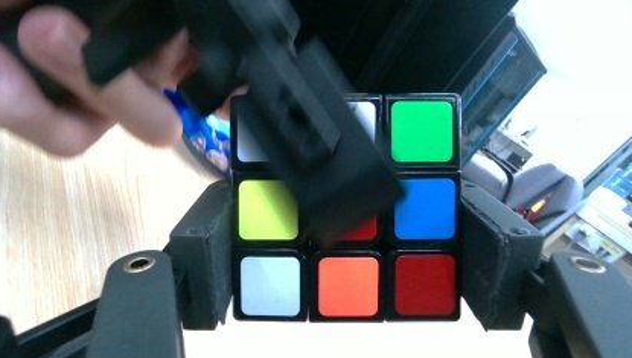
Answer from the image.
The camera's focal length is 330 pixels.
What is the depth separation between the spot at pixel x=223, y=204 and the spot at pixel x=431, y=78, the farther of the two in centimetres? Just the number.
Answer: 130
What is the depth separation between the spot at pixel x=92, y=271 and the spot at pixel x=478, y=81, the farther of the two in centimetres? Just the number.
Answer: 123
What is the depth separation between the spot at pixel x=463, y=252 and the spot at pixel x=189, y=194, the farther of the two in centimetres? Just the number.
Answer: 17
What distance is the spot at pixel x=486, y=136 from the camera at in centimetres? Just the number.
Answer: 187
